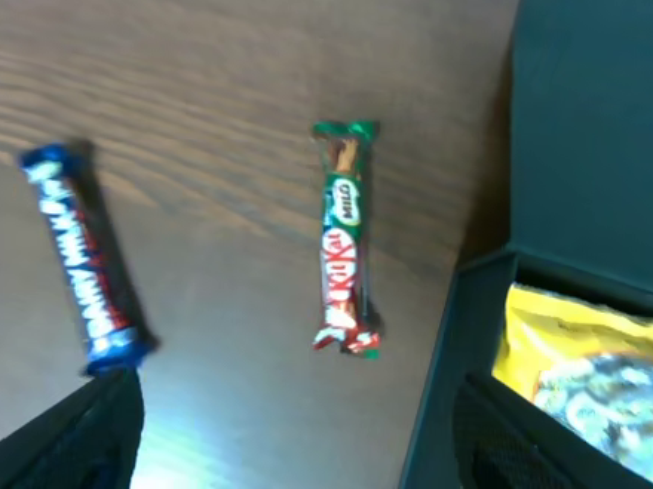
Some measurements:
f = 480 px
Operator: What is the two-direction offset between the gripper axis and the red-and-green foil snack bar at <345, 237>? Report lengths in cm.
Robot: Right by 2.9 cm and down by 5.3 cm
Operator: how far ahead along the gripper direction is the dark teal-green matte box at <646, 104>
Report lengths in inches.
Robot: 8.6 in
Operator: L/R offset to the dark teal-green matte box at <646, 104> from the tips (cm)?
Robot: Right by 21.3 cm
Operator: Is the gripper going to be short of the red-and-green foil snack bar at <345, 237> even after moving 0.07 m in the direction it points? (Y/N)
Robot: Y
